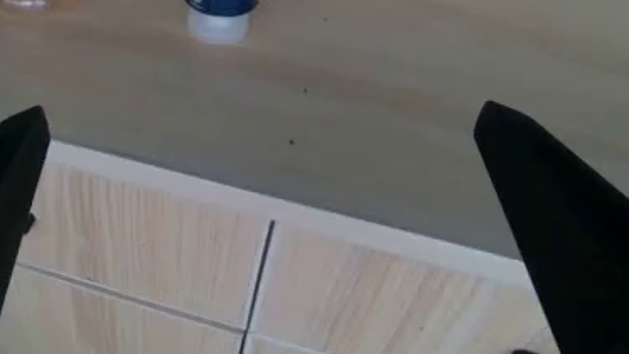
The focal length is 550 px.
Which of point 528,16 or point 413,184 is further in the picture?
point 528,16

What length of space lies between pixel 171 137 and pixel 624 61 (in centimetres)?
38.1

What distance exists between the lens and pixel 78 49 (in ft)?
1.195

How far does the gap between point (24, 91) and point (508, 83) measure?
0.349m

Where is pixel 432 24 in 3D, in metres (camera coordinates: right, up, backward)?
(0.096, 0.127, -0.471)

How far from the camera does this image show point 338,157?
34.9cm

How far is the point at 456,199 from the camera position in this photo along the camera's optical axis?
34.9cm

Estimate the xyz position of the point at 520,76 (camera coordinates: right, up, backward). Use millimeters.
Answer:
(156, 78, -450)

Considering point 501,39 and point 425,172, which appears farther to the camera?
point 501,39

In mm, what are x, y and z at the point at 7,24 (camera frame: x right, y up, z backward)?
(-223, 111, -367)

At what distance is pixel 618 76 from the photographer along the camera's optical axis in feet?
1.553

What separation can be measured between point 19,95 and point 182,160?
0.118m

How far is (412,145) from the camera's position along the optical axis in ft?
1.221

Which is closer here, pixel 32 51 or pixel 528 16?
pixel 32 51

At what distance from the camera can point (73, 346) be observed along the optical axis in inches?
18.85

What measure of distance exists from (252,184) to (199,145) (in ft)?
0.135

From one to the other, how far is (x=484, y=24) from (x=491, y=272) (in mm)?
244

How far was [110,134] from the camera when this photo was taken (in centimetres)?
32.1

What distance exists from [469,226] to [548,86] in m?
0.174

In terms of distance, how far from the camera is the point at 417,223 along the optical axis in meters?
0.330

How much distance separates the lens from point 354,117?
377mm
